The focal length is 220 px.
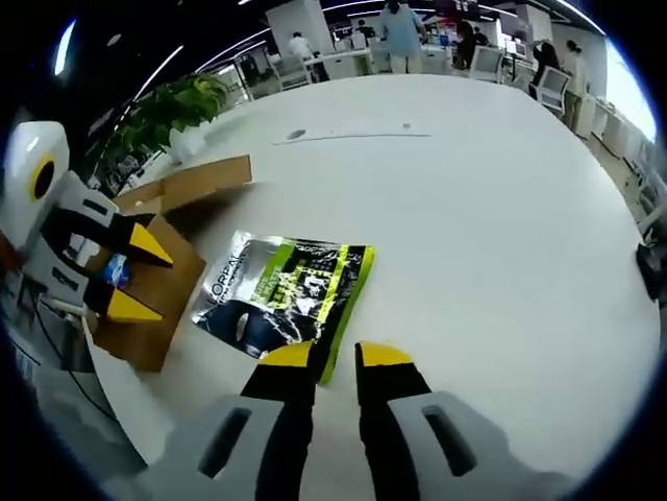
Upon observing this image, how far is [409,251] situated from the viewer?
0.18 metres

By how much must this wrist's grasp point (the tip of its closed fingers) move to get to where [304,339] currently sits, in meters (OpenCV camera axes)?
(-0.034, 0.015, 0.027)

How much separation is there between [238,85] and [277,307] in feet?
20.85

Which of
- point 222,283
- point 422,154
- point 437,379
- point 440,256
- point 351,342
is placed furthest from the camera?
point 422,154

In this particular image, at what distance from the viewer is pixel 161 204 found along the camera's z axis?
6.45 inches

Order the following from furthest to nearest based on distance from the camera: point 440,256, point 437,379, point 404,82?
point 404,82, point 440,256, point 437,379

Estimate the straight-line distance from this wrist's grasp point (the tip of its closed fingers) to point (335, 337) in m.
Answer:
0.03

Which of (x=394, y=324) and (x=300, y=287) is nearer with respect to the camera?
(x=394, y=324)

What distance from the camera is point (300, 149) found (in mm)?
345

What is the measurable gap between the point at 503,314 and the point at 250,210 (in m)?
0.30

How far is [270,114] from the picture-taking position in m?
0.57

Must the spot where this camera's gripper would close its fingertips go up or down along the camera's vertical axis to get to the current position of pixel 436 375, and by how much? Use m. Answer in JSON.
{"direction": "down", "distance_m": 0.031}

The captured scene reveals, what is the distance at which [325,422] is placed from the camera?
0.12 metres

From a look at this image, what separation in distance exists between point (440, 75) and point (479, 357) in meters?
0.89

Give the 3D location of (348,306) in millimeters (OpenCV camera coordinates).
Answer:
(11, 46, 163)

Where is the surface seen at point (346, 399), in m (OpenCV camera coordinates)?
(0.008, 0.104, 0.124)

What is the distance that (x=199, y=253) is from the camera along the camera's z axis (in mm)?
251

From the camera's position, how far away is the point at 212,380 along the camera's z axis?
14.6 cm

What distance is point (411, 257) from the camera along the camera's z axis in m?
0.18

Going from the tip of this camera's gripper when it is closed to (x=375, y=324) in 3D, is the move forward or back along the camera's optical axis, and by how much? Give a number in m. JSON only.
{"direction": "forward", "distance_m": 0.024}

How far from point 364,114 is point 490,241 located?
35.6 cm

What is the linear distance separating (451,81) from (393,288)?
2.443 feet

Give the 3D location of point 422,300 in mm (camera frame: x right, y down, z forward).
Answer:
(67, 40, 154)

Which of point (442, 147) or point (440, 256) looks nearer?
point (440, 256)

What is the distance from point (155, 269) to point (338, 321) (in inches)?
7.27

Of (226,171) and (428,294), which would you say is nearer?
(428,294)

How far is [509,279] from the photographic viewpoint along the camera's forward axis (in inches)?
5.52
